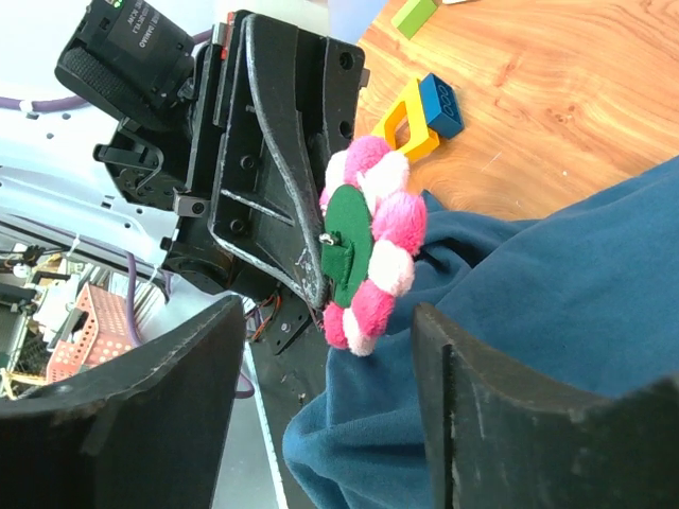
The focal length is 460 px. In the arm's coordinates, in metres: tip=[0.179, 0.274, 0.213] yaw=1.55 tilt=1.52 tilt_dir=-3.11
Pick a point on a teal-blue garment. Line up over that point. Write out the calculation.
Teal-blue garment: pixel (619, 292)
Spot straight below the gripper: (342, 314)
Error right in the picture ≈ 0.063 m
Error up in the picture ≈ 0.024 m
Picture right, in the arm's axes = (cos(yaw), sin(yaw)) = (cos(1.55), sin(1.55)) = (0.021, 1.000)
Picture up, in the arm's axes = (-sin(yaw), cos(yaw)) = (-1.000, 0.021)
Move = error right × picture right + error up × picture up = 0.063 × (0.021, 1.000) + 0.024 × (-1.000, 0.021) = (-0.023, 0.064) m
New position = tip + move = (0.179, 0.274) + (-0.023, 0.064) = (0.156, 0.338) m
Distance to move = √((-0.023)² + 0.064²) = 0.068 m
Lined up before the move (within 0.02 m)? 0.068 ≥ 0.02, so no
